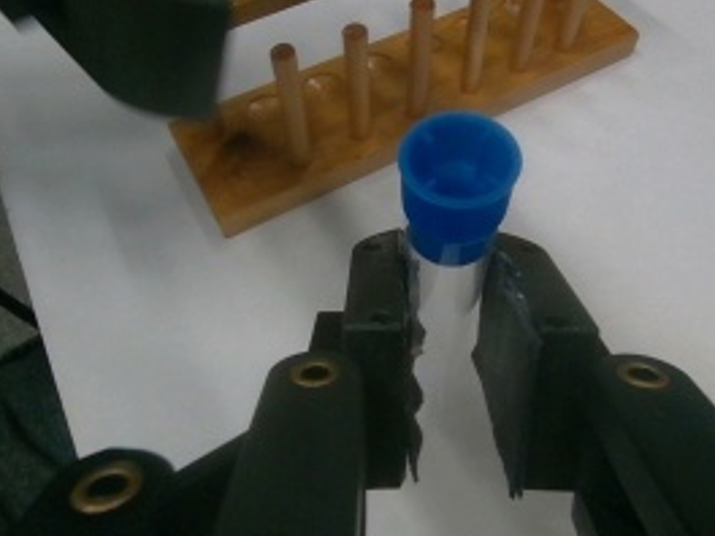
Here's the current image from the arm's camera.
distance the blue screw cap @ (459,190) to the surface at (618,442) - 0.032 metres.
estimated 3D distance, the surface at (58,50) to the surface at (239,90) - 0.114 metres.
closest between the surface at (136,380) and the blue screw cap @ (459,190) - The blue screw cap @ (459,190).
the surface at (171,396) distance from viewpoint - 0.226 metres.
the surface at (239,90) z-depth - 0.314 metres.
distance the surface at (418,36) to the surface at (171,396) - 0.171 metres.
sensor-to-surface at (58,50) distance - 0.339 metres.
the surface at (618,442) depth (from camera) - 0.061 metres.
